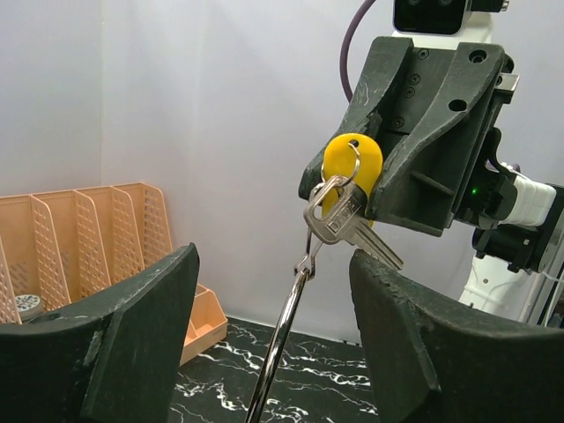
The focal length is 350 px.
| fingertip distance (the yellow key tag at (339,158)) | 0.052 meters |
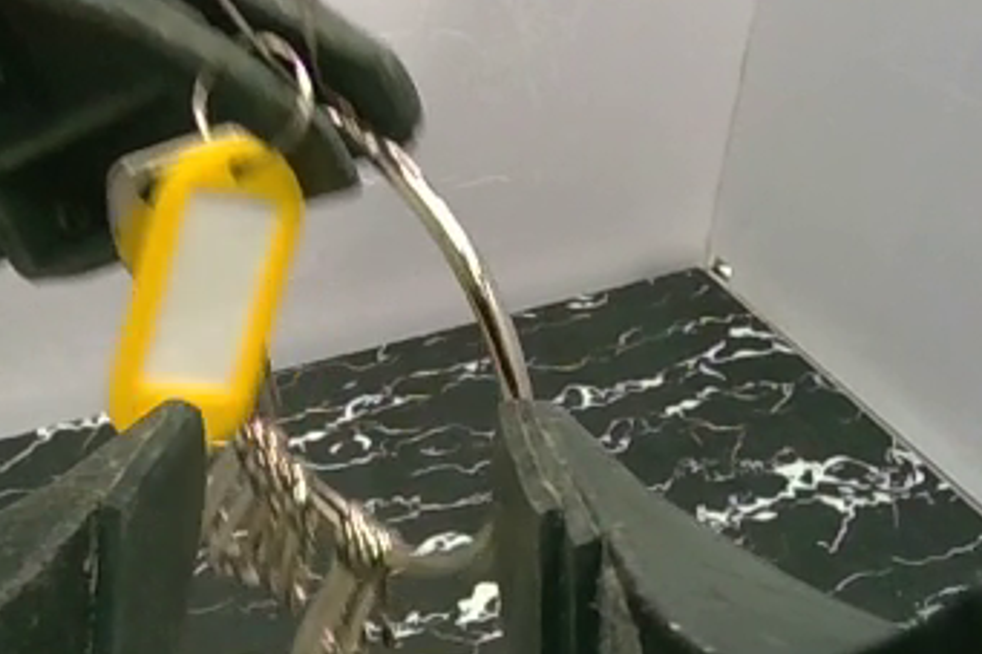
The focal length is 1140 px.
| fingertip distance (the yellow key tag at (208,257)) | 0.031 meters |
